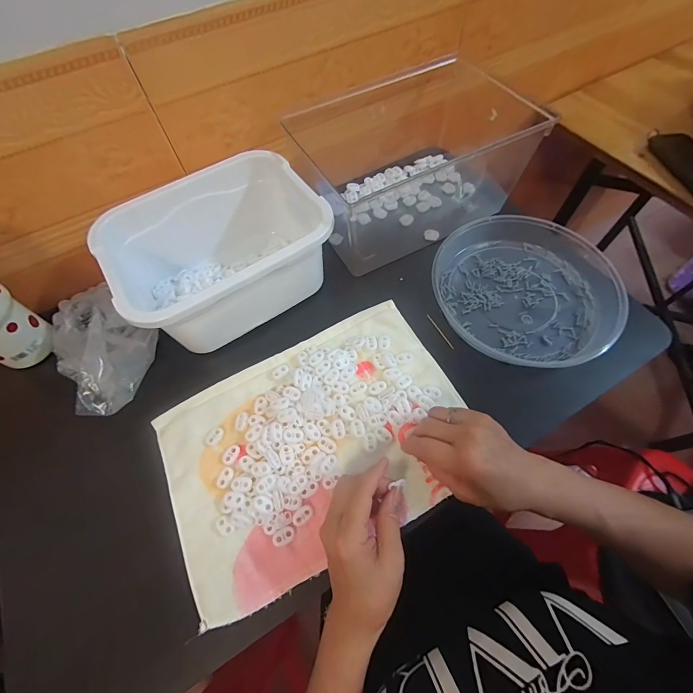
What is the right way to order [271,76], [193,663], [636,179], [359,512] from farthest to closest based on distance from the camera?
[636,179]
[193,663]
[271,76]
[359,512]

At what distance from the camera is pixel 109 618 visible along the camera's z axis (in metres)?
0.50

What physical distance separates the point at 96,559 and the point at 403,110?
0.85 metres

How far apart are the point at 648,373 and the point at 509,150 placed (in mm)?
1041

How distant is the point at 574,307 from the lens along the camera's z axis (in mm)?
451

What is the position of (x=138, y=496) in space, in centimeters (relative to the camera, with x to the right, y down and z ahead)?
(-37.1, 26.7, 59.5)

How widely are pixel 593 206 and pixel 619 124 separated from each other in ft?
2.73

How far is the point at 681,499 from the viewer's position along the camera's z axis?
0.57m

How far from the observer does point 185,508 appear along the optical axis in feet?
1.16

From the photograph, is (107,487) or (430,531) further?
(107,487)

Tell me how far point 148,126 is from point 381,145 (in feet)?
1.20

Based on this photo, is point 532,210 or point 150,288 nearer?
point 150,288

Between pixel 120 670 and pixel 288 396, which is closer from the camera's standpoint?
pixel 288 396

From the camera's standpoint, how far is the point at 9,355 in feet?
1.38

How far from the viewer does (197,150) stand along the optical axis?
0.44m

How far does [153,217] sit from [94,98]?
125 mm

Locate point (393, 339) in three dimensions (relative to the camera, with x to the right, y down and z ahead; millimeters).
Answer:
(61, -9, 432)

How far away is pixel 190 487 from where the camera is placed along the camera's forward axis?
362 millimetres

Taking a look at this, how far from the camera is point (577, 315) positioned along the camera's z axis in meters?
0.45

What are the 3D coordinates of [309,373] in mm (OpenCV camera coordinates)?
(-46, 33, 406)

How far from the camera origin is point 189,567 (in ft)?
1.09

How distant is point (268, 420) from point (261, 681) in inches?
22.82

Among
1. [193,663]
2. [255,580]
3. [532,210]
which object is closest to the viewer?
[255,580]
